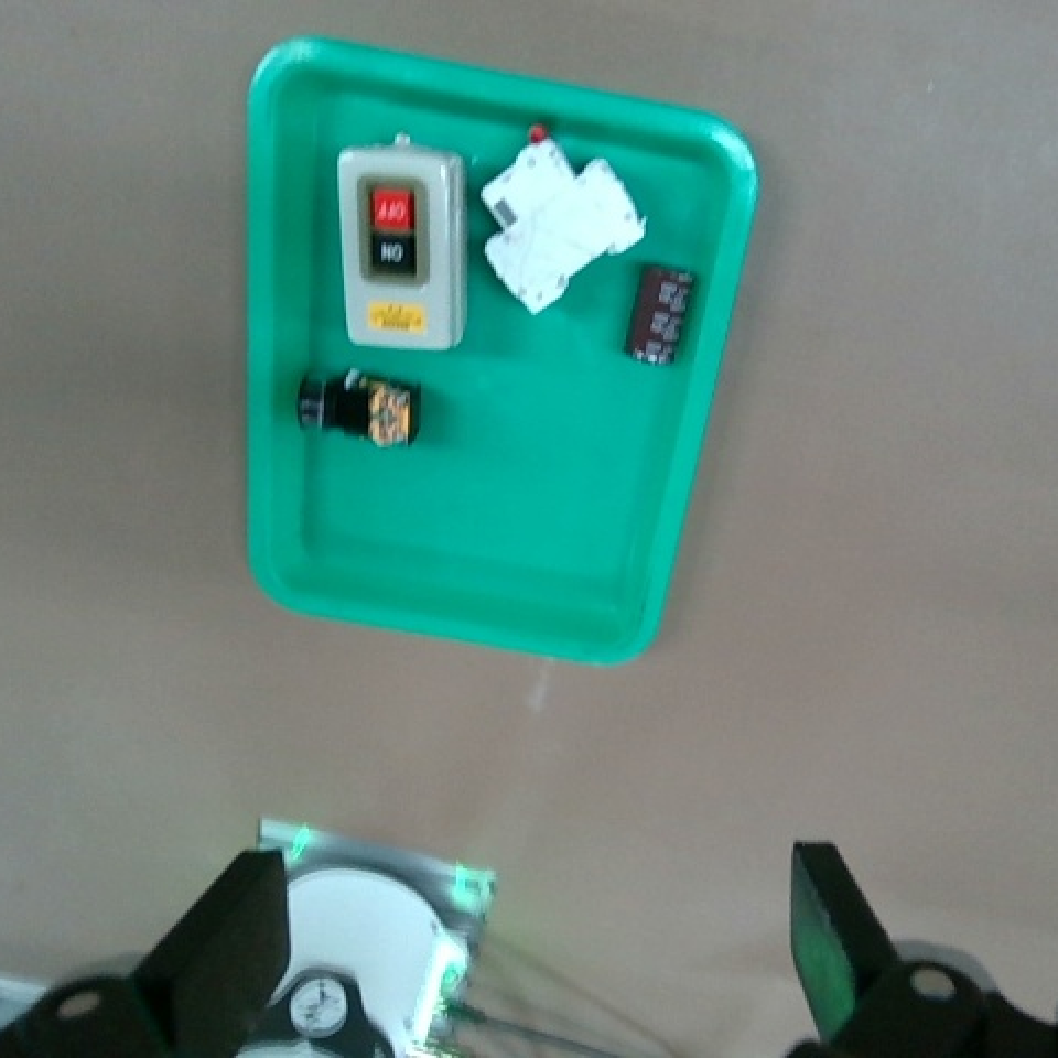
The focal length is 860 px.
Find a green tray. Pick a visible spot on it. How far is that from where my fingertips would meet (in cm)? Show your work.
Where the fingertips would meet: at (544, 861), depth ≈ 16.4 cm
Green tray: at (519, 530), depth ≈ 55.4 cm
Ahead = object depth − fingertip depth = 55.4 − 16.4 = 39.0 cm
Right of the fingertips ≈ -4.0 cm
Down from the fingertips ≈ -6.8 cm
Distance = √(ahead² + right² + down²) = √(39.0² + (-4.0)² + (-6.8)²) = 39.8 cm
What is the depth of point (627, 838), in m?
0.667
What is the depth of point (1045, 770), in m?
0.618
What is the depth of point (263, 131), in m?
0.432
